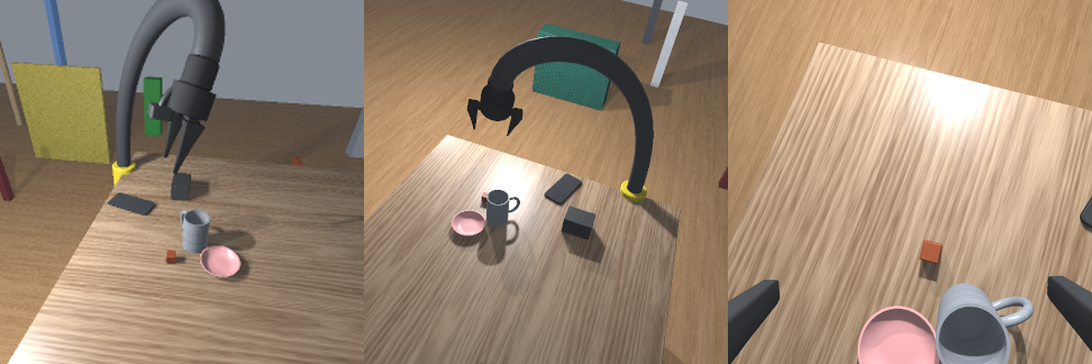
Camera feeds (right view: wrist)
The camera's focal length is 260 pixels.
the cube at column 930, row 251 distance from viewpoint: 12.6 in
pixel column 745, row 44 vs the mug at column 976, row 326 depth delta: 39.1 in
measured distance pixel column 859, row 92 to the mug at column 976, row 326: 14.0 in
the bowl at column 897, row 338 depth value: 12.8 in
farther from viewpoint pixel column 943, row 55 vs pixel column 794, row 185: Pixel column 943, row 55
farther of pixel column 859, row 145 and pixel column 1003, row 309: Pixel column 859, row 145
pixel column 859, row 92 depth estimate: 15.7 in
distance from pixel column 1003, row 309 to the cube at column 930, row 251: 4.5 in
